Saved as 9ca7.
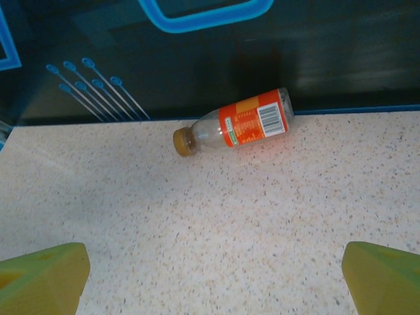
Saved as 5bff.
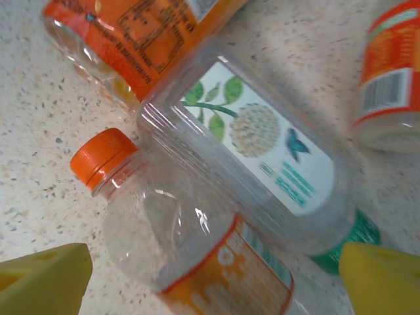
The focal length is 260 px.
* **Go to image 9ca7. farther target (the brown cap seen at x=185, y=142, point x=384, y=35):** The brown cap seen at x=185, y=142
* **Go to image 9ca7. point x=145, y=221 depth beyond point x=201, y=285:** 6.3cm
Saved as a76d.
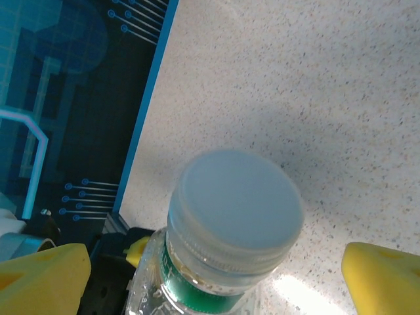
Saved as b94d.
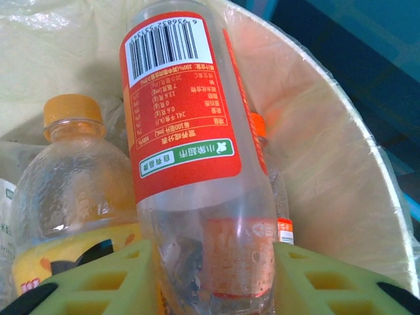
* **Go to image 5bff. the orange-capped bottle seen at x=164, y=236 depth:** 10.3cm
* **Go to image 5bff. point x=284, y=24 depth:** 18.5cm
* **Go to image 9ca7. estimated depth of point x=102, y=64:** 35.3cm
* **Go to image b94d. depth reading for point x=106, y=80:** 17.3cm
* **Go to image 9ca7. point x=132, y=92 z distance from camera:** 39.7cm
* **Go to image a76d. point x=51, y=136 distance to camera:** 63.5cm
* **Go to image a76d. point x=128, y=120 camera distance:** 74.1cm
